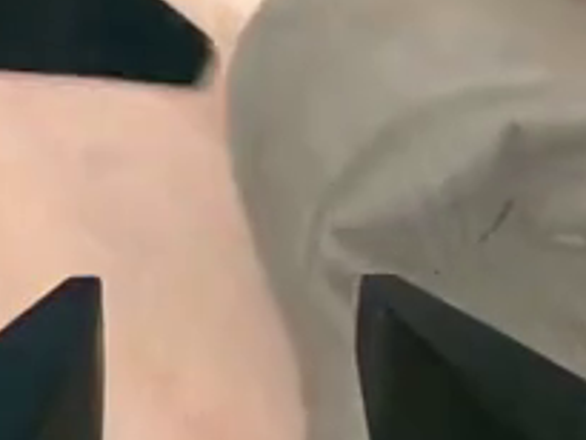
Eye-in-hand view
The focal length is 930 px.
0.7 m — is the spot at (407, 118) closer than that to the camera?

Yes.

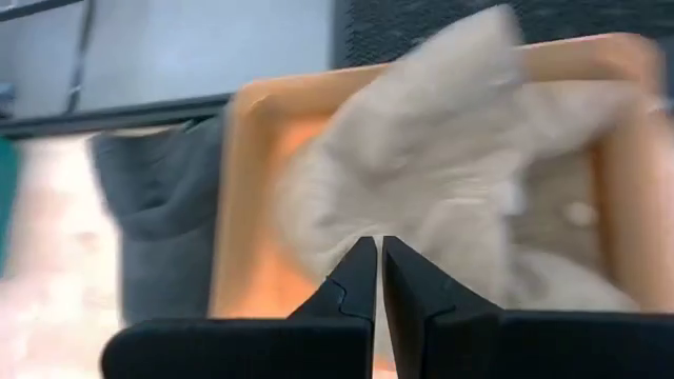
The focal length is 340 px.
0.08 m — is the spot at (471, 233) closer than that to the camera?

No.

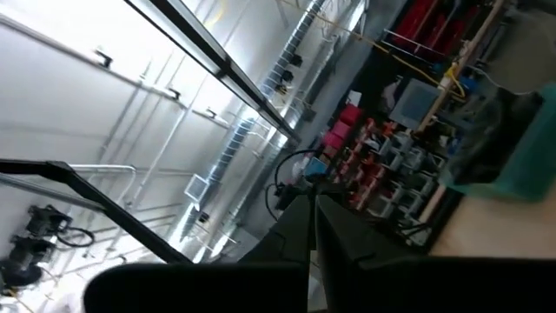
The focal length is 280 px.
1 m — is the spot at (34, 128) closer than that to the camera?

No.

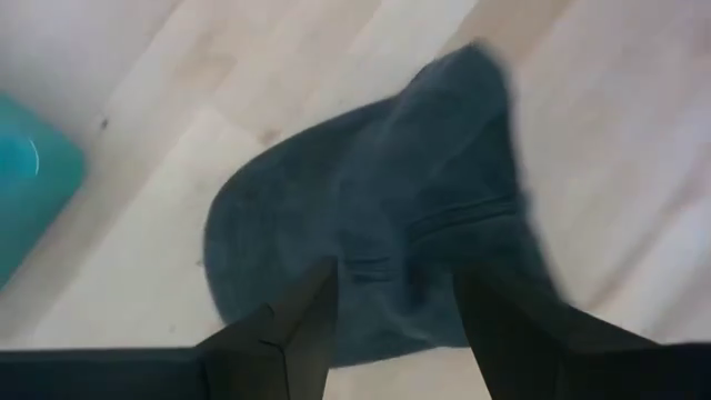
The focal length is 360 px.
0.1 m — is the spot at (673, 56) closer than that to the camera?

No.

